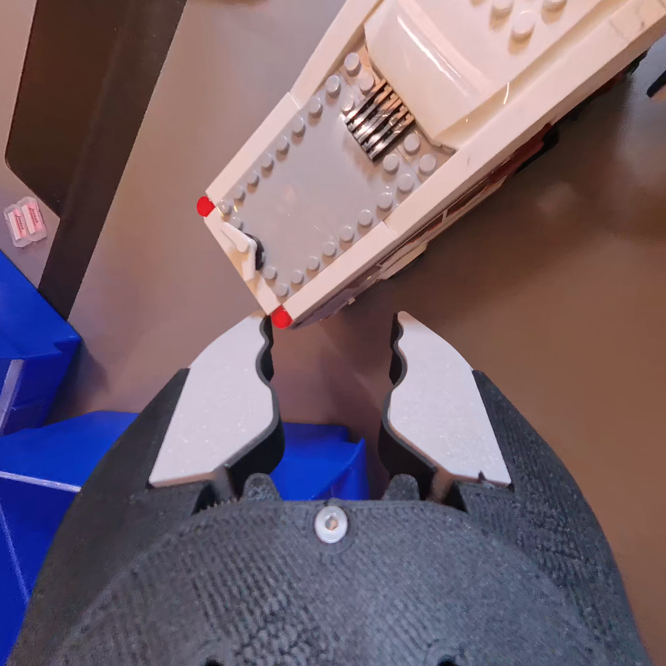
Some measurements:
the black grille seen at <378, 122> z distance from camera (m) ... 0.089
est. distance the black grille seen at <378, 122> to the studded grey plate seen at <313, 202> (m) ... 0.032
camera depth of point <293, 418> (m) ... 0.213
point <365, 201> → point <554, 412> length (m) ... 0.156
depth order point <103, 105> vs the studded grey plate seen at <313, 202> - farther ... point <103, 105>
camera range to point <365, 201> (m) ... 0.096
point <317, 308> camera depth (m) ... 0.121
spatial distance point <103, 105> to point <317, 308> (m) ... 0.259
